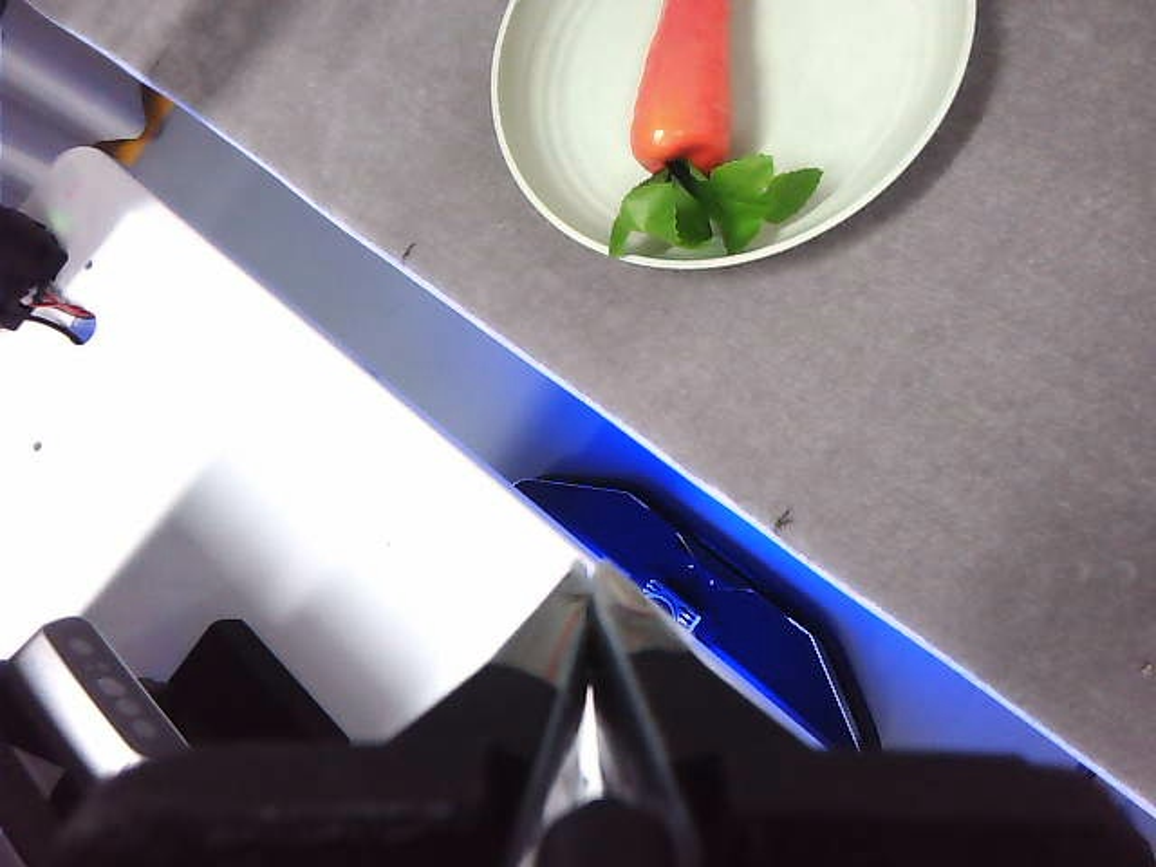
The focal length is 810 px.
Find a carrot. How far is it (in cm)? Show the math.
Position in the image: (683, 91)
Opposite edges: (640, 86), (728, 86)
Size in the image = 728 - 640 = 88 px
Physical size ≈ 3.6 cm
Distance = focal length * physical size / size in the image = 810 * 3.6 / 88 = 33.1 cm
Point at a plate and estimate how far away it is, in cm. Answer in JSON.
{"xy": [844, 85], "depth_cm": 34.0}
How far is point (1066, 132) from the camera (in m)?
0.311
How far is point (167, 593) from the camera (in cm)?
40.7
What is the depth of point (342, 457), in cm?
38.6
